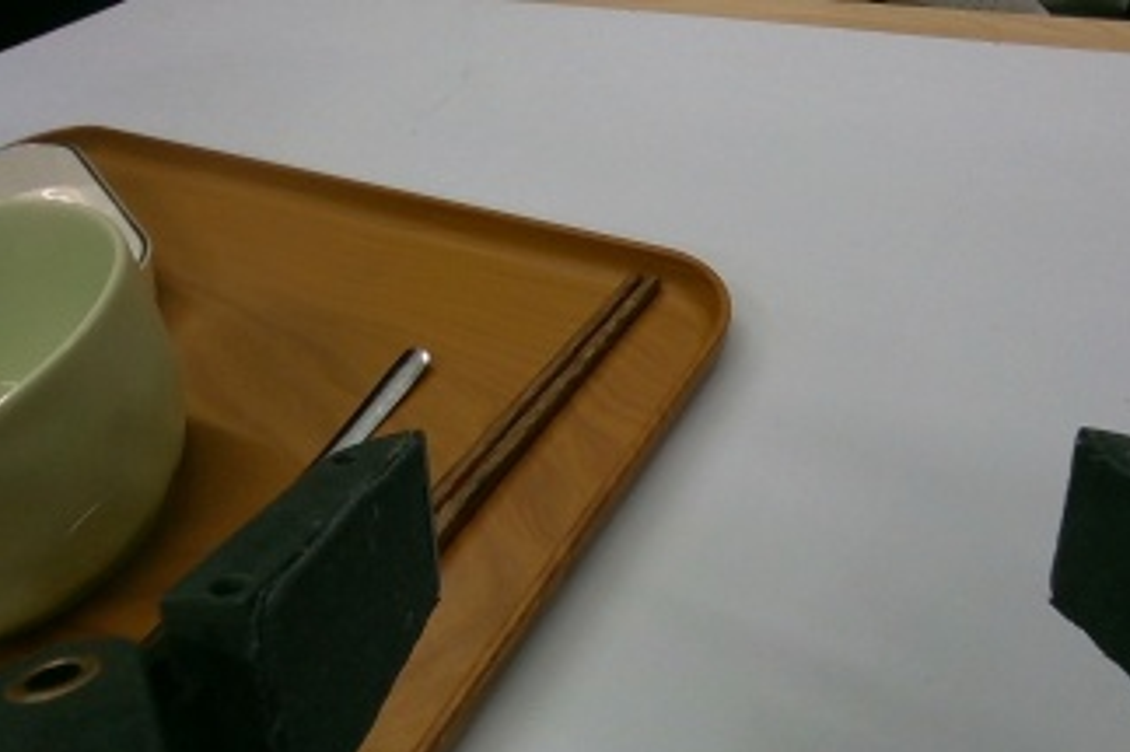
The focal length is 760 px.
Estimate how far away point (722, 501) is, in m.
0.189
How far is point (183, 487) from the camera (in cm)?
20.7
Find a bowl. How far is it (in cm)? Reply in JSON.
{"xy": [61, 386], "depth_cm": 14.8}
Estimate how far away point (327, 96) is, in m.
0.393
